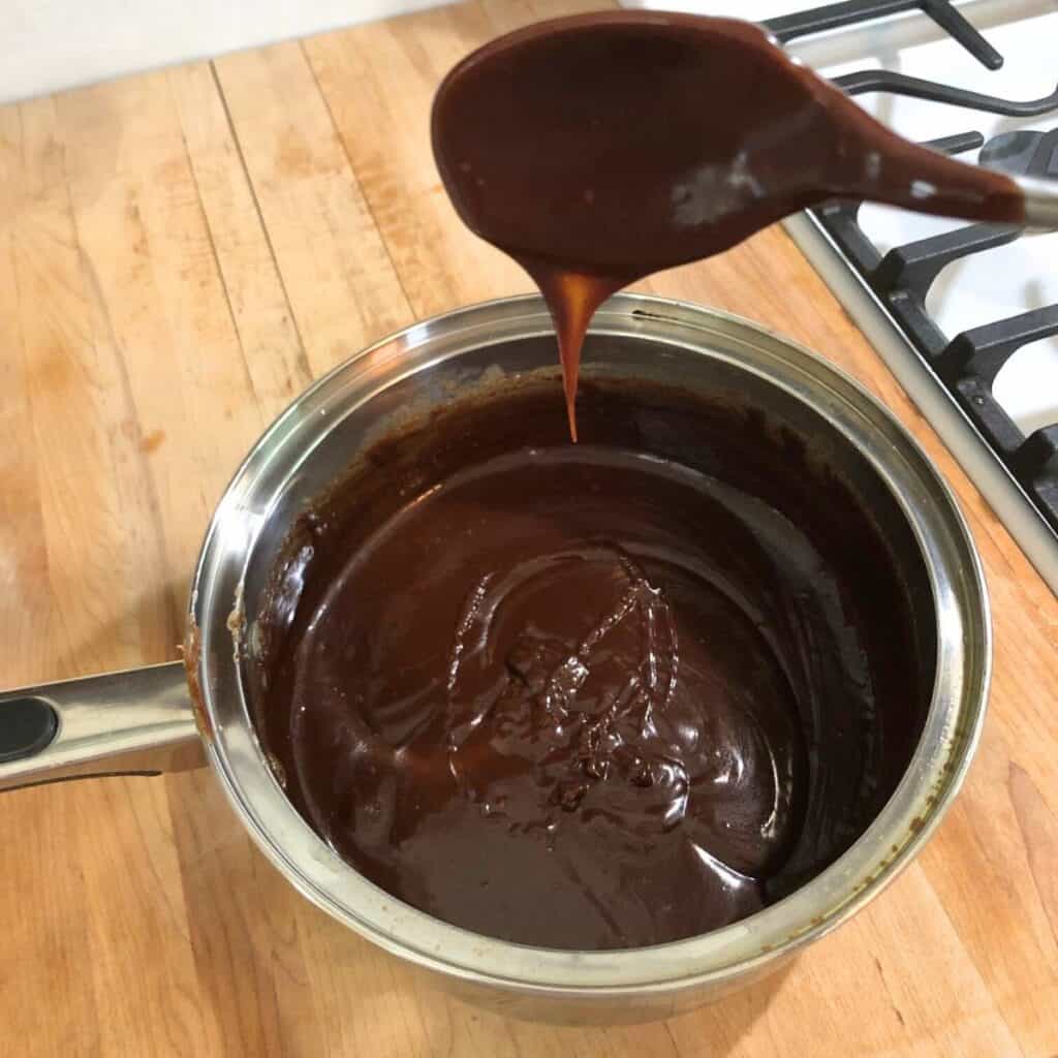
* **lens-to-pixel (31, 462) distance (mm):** 456
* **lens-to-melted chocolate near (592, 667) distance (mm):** 407
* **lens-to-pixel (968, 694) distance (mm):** 337
